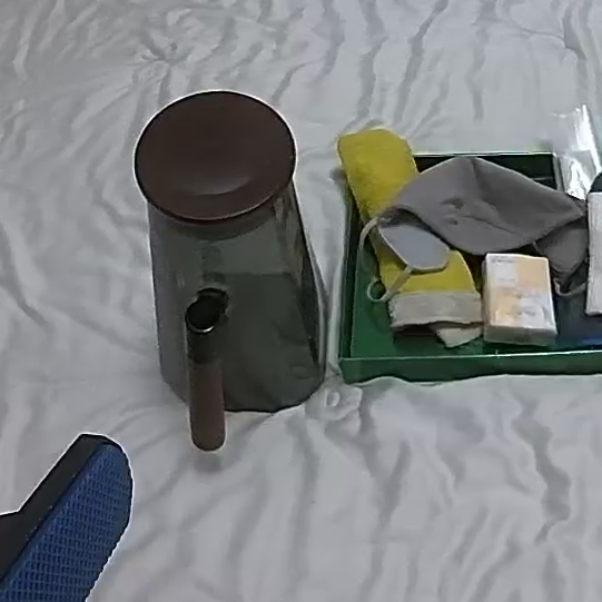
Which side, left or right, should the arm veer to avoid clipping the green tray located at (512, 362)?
left
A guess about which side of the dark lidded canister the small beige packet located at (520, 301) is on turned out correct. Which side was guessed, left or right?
right
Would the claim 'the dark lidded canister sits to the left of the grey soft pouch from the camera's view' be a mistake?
no
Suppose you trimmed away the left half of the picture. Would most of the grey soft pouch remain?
yes
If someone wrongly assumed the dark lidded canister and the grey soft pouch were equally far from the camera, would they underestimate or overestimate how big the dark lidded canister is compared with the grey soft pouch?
overestimate
